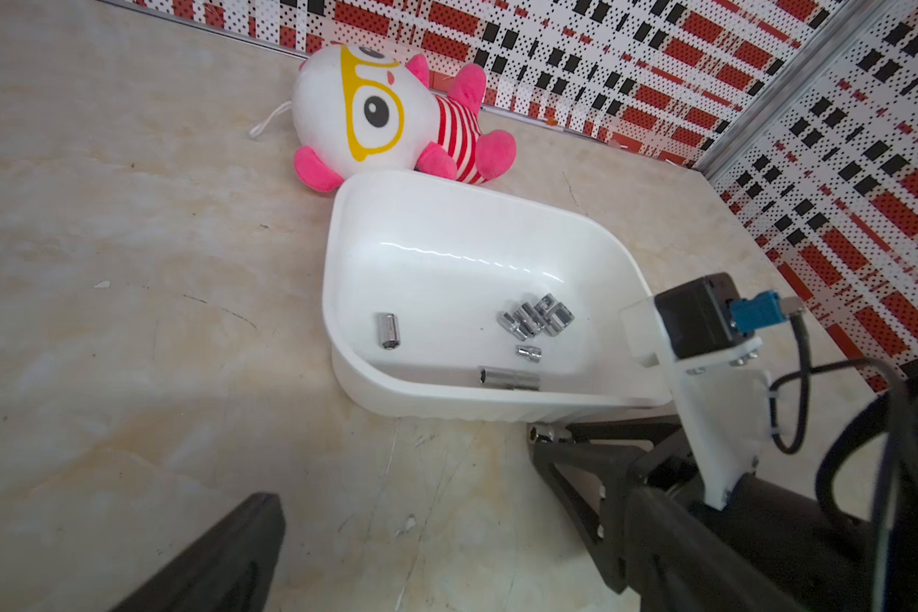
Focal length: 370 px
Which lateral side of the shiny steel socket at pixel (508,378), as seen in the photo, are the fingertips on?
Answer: left
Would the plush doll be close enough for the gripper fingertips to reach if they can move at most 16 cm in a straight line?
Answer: No.
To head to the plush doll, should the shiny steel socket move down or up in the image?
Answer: up
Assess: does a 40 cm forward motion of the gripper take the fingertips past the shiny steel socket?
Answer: Yes.
